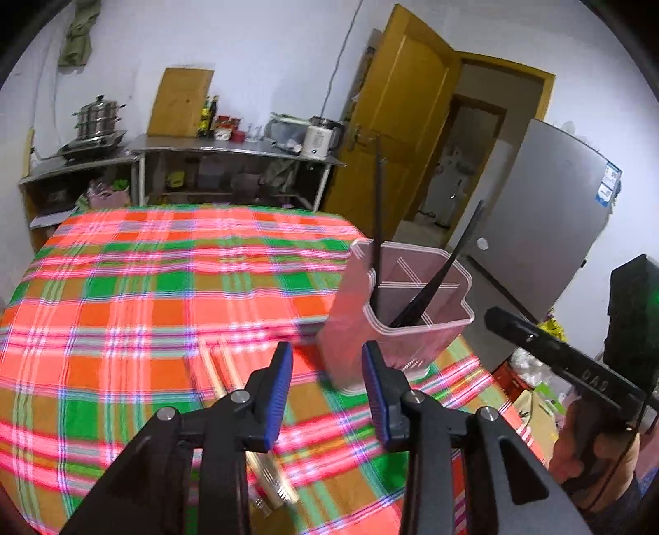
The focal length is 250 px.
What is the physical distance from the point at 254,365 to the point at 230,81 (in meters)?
1.600

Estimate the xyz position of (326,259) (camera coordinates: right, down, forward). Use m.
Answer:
(0.002, -0.045, 0.472)

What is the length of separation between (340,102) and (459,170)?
8.914 ft

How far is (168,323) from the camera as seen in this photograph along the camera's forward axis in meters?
0.258

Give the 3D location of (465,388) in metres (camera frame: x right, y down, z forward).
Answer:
(0.207, 0.157, 0.312)

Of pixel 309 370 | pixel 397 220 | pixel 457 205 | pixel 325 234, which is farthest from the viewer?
pixel 457 205

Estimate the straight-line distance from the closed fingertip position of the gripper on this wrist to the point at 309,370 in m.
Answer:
0.163

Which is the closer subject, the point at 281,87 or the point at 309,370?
the point at 309,370

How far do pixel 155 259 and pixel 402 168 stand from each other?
1.833m

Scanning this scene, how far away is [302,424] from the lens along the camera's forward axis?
224 mm

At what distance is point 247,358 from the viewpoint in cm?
26.6

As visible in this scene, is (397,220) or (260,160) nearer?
(260,160)

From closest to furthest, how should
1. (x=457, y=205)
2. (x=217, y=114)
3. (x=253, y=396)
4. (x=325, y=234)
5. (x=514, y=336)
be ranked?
(x=253, y=396) < (x=514, y=336) < (x=325, y=234) < (x=217, y=114) < (x=457, y=205)

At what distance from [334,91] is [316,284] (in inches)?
66.19

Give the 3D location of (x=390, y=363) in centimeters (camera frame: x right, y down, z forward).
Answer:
(6.8, 8.4, 25.1)

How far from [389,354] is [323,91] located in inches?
70.75

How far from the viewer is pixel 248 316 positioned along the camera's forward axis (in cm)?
31.2

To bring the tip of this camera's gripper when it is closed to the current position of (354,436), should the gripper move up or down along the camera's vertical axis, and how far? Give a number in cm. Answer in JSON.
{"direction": "down", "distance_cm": 12.3}

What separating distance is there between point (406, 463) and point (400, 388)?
20.6 centimetres

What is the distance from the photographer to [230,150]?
1017mm

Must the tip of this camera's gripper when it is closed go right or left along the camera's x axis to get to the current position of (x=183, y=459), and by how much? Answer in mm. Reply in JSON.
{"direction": "left", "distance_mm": 42}

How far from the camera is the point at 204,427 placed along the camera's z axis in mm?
63

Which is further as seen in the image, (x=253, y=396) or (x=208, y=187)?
(x=208, y=187)

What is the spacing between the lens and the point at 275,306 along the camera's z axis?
1.119 ft

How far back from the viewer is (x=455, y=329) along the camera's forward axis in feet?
0.816

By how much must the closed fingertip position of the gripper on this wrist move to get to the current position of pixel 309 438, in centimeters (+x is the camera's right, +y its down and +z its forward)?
(-1.5, 11.7, 8.3)

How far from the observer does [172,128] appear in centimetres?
105.3
